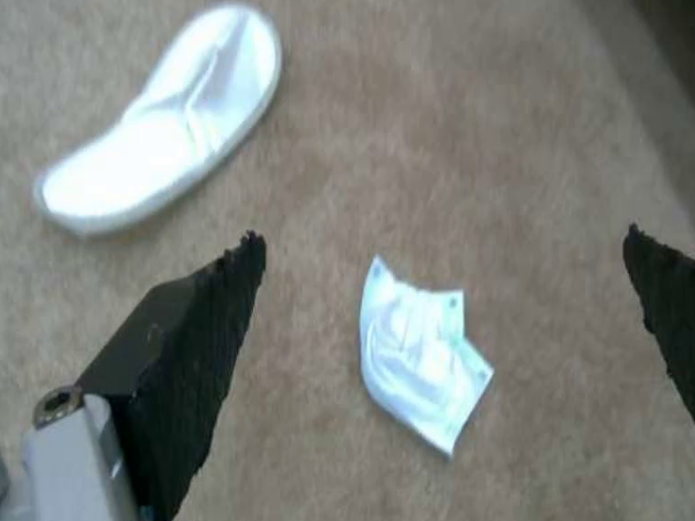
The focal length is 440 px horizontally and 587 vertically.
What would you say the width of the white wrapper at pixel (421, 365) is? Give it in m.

0.110 meters

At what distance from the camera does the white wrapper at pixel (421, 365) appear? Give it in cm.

35.5 centimeters

